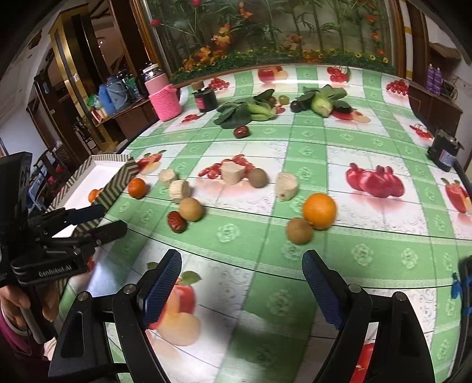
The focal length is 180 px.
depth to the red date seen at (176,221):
19 centimeters.
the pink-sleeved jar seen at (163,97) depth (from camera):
42 centimeters.
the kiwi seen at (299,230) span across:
2 centimeters.
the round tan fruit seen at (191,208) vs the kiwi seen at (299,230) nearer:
The kiwi.
